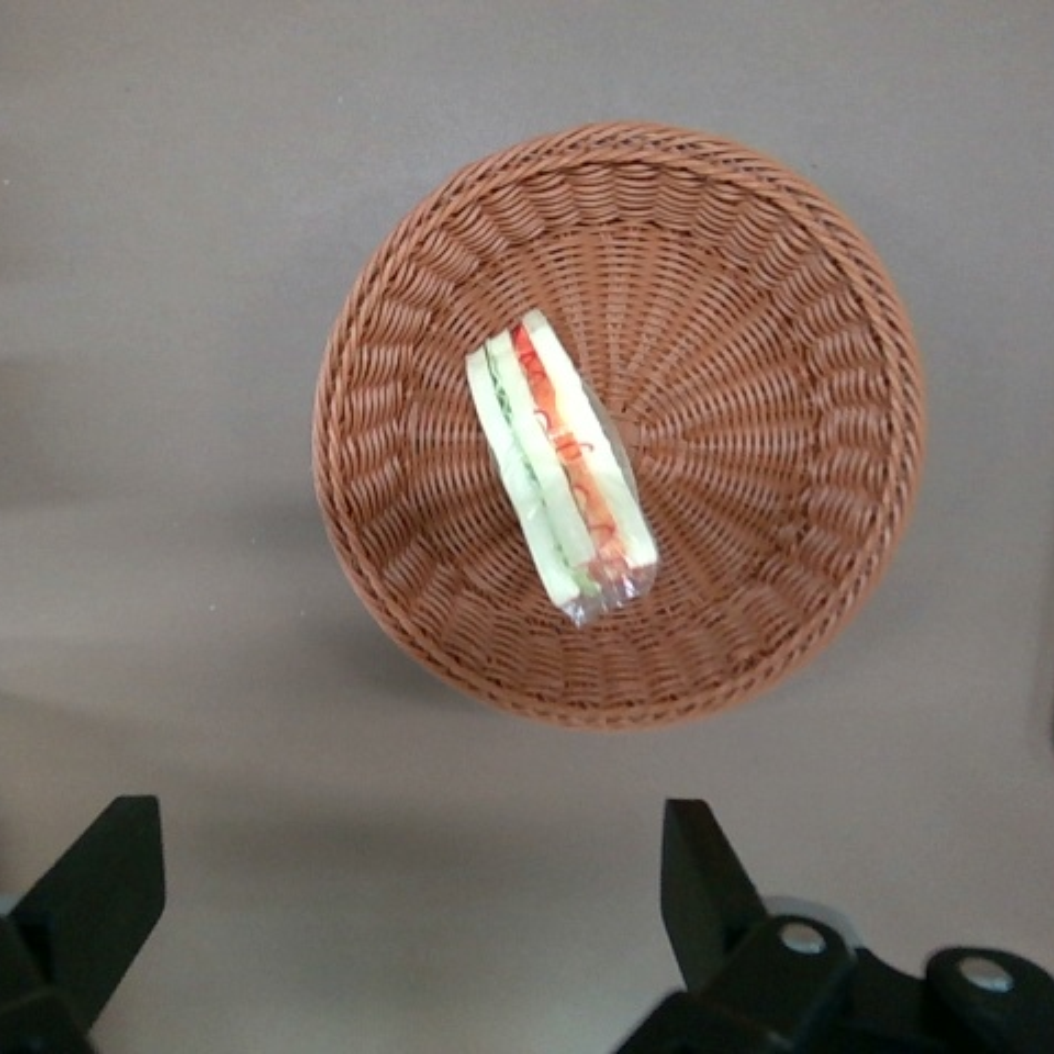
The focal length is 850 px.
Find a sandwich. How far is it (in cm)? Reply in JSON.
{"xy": [563, 466], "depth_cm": 37.5}
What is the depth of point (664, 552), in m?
0.465
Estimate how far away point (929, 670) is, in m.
0.488
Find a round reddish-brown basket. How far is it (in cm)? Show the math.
Location: (763, 330)
Opposite edges: (469, 693), (768, 161)
Apparent span = sqrt((768 - 469)**2 + (693 - 161)**2) = 610 px
True span ~ 29.0 cm
Depth = focal length * true span / apparent span = 850 * 29.0 / 610 = 40.4 cm
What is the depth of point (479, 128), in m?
0.434
